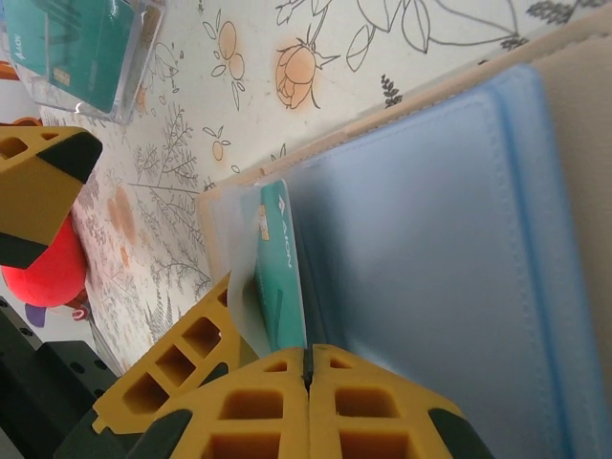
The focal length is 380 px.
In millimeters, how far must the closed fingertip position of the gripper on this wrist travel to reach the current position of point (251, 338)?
31

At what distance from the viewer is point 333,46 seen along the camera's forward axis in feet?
0.313

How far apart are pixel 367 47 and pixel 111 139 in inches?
9.89

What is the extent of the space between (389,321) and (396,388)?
0.105 feet

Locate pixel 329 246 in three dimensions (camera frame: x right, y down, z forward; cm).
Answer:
(0.7, 0.5, 11.2)

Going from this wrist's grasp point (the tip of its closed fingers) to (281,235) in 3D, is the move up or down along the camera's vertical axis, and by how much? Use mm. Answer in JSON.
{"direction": "up", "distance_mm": 32}

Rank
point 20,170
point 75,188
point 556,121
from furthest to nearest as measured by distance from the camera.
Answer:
point 75,188 > point 20,170 > point 556,121

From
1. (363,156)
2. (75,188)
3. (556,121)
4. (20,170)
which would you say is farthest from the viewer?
(75,188)

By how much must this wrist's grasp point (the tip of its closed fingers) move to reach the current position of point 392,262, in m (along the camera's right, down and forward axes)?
(0.021, -0.026, 0.001)

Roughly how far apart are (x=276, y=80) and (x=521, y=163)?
0.076 metres

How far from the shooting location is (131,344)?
418mm

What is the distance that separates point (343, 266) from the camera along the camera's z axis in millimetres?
109

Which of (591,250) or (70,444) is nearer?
(591,250)

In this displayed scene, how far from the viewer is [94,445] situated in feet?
0.342

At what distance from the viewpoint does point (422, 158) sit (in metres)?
0.082

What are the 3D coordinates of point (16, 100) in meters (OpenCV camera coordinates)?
(-0.459, -0.202, 0.591)

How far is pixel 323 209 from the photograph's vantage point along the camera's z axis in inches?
4.36

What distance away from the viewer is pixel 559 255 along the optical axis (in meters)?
0.066

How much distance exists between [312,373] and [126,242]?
287mm

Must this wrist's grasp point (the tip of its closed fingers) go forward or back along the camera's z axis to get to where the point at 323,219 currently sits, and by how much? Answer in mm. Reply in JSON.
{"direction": "forward", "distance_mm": 18}

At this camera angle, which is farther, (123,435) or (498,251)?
(123,435)

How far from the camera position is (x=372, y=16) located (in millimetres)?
84

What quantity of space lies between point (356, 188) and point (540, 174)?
44 mm

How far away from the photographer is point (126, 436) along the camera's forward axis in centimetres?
10.5

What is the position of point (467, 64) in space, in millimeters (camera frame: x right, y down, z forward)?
(30, -31, 71)

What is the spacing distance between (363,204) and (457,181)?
0.026 meters

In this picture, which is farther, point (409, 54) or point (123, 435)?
point (123, 435)
